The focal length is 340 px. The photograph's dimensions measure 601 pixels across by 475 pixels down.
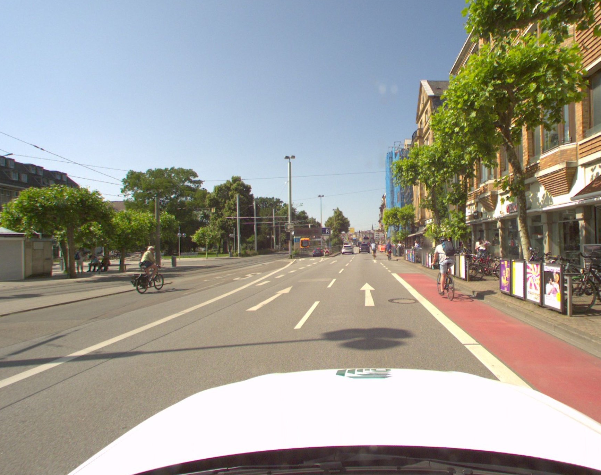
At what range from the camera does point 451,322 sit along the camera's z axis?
6.21 m

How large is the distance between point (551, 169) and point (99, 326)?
1582cm

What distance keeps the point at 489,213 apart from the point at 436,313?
16.2 m

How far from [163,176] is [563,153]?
3204 inches

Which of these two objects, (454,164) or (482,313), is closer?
(482,313)

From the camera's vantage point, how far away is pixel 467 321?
6.28m

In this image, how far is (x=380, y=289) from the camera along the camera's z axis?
1122cm

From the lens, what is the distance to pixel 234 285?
1593cm

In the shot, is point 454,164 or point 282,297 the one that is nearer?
point 282,297

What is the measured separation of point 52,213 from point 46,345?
1754 cm

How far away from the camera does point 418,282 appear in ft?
42.8

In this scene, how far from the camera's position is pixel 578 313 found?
228 inches

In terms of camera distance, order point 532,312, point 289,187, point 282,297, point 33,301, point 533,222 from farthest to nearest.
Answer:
point 289,187 → point 533,222 → point 33,301 → point 282,297 → point 532,312

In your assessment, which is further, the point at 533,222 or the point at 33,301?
the point at 533,222

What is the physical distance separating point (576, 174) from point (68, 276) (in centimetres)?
3147

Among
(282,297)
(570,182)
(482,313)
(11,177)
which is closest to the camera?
(482,313)

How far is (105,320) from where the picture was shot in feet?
30.3

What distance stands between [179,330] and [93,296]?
9.03m

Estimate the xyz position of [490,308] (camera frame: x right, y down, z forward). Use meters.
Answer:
(4.57, 1.69, 7.40)

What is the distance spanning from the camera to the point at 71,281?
2262 centimetres

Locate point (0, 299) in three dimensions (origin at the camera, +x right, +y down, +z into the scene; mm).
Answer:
(-11711, 2470, 15794)

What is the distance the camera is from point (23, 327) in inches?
350

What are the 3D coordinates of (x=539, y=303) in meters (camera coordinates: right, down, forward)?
(5.18, 1.43, 6.49)
